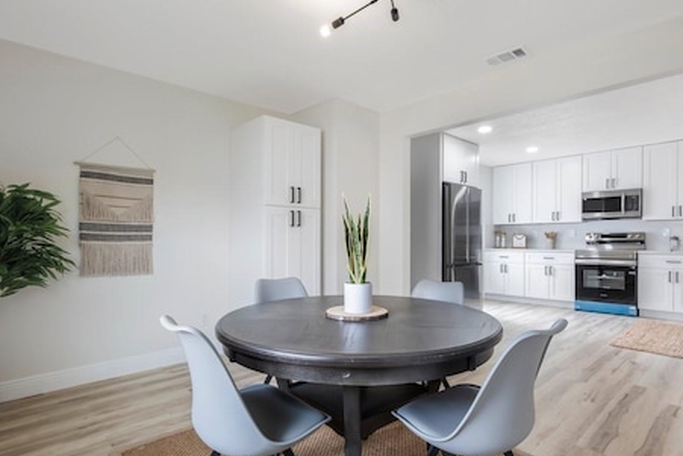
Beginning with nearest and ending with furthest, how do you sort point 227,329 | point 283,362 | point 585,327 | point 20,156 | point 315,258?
point 283,362
point 227,329
point 20,156
point 315,258
point 585,327

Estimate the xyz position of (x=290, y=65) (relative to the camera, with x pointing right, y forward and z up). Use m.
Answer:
(-0.42, 3.18, 1.31)

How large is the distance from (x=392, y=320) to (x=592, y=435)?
5.11 ft

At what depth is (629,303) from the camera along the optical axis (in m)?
5.61

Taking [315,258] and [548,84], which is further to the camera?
[315,258]

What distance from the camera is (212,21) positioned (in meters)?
2.55

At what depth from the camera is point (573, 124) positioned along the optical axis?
4736mm

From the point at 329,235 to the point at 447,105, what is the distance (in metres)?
1.67

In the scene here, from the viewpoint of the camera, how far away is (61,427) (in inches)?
93.2

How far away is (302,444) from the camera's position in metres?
2.21

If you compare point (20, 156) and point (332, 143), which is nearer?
point (20, 156)

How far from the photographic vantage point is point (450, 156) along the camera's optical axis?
4.79 m

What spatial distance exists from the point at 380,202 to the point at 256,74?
1807 millimetres

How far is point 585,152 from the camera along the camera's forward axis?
6202 millimetres

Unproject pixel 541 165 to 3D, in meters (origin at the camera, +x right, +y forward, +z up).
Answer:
(3.49, 6.80, 1.08)

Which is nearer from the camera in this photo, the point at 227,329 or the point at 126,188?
the point at 227,329

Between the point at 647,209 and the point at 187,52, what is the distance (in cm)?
644

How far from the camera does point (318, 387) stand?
197cm

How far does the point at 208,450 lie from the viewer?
2117mm

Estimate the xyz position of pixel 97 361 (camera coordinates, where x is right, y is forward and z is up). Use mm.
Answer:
(-1949, 3128, -1069)

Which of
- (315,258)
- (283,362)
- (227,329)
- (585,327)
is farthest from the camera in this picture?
(585,327)

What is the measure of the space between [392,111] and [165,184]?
2394 mm

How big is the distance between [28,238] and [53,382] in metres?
1.17
